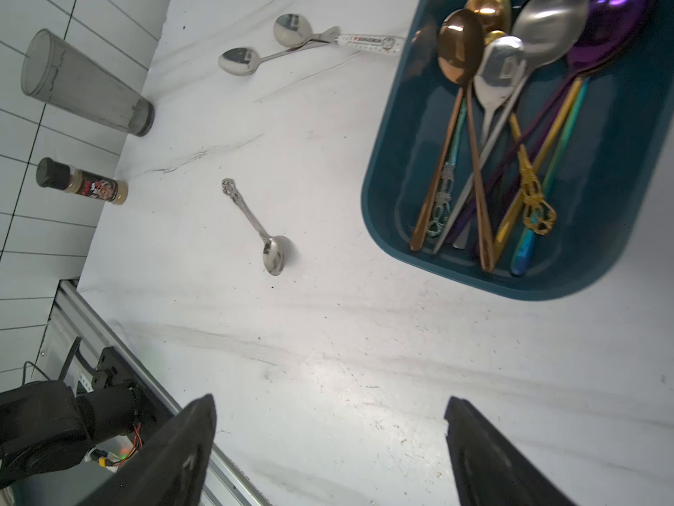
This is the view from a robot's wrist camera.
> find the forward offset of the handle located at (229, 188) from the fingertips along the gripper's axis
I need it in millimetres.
312 mm.
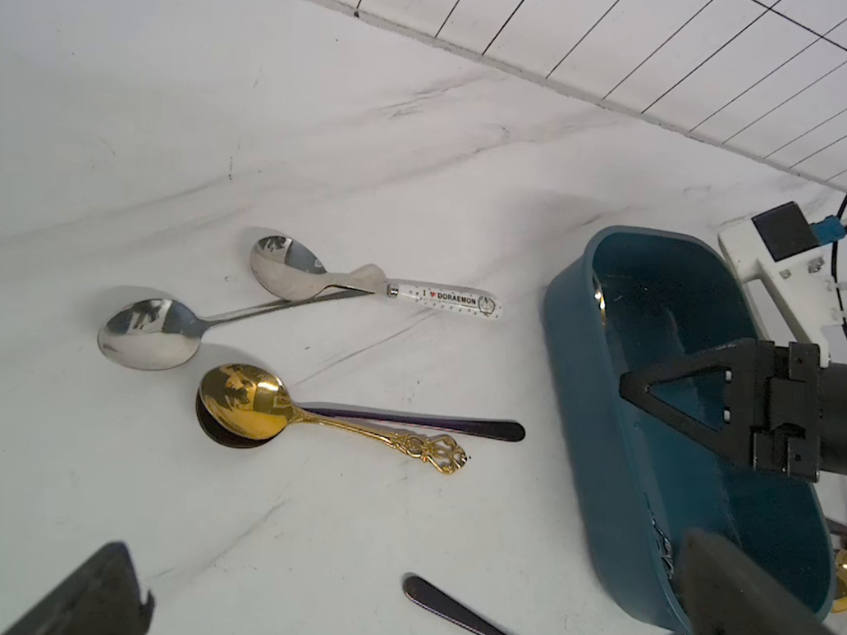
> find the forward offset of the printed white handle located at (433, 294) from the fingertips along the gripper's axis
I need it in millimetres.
255 mm.
